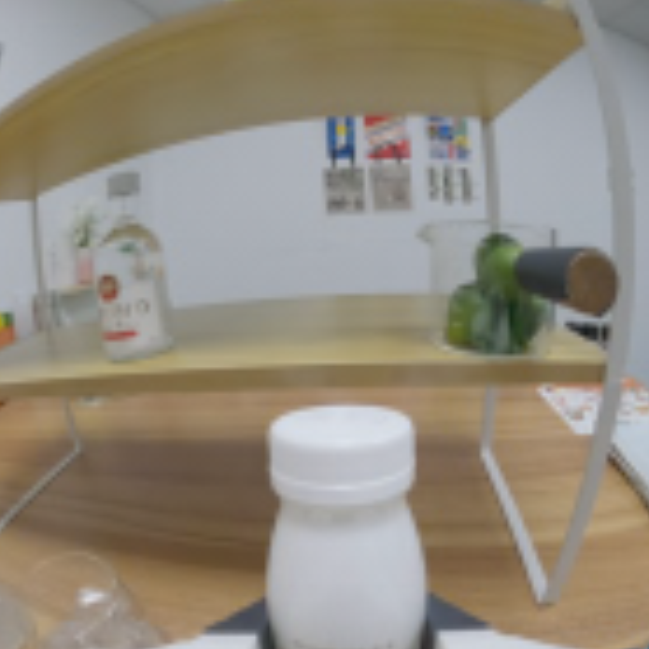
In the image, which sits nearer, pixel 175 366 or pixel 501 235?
pixel 501 235

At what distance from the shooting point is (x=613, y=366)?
0.142m

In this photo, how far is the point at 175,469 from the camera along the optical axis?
1.258 feet

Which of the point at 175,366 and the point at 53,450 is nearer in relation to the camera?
the point at 175,366

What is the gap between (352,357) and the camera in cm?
16.8

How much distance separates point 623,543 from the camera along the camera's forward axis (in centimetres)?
21.2

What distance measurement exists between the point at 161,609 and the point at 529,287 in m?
0.274

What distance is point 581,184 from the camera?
1.746m

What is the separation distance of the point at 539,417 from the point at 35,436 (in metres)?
0.698

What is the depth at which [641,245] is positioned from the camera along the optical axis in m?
1.751

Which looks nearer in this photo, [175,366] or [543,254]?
[543,254]

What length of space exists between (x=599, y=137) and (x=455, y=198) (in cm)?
99.2

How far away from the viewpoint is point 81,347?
0.809 feet

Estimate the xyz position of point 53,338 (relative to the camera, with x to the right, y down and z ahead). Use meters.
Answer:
(-0.250, 0.001, 0.318)

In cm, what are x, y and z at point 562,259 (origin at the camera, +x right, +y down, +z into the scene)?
(6.7, -2.2, 10.2)

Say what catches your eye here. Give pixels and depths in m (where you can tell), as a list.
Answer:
- glass pitcher (515, 296)
- white bottle (343, 585): 0.078 m

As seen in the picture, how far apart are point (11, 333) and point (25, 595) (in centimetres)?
74.4

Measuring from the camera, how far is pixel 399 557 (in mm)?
83
